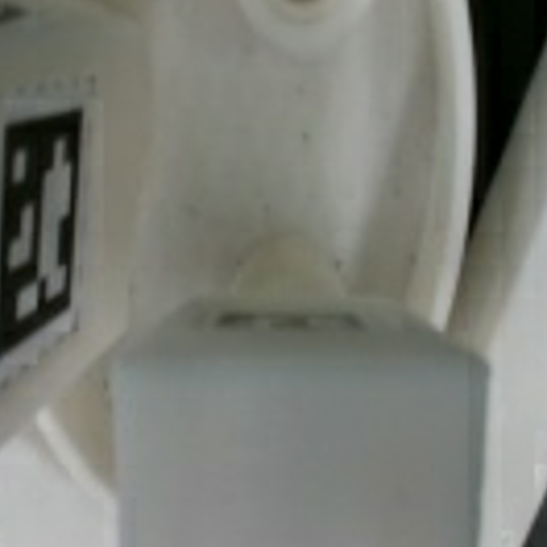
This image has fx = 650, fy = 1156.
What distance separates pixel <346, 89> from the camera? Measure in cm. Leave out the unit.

14.9

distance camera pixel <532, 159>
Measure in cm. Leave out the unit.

14.1

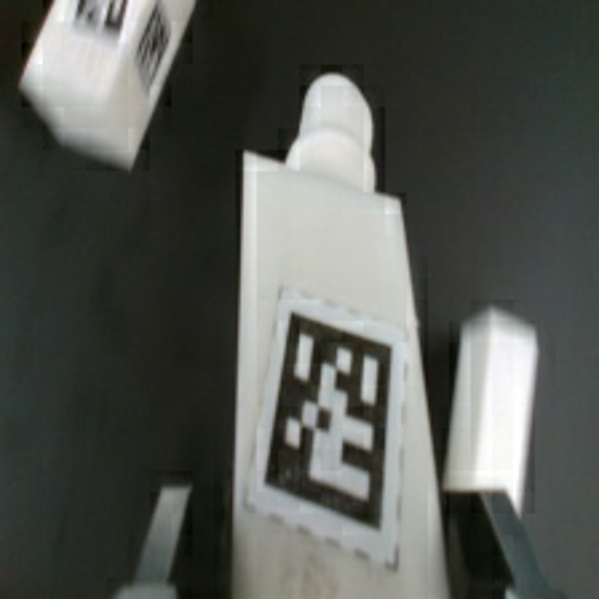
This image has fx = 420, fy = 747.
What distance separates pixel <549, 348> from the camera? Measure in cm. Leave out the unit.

21.4

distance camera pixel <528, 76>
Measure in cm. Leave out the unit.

23.1

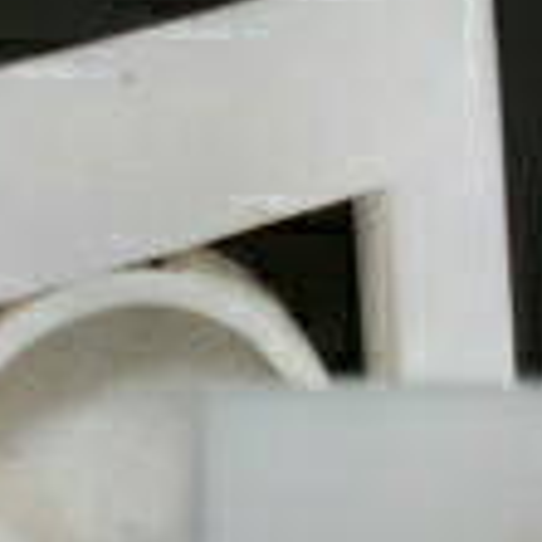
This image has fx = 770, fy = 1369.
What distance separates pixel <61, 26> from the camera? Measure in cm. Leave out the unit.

14.9

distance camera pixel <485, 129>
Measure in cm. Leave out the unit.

13.1

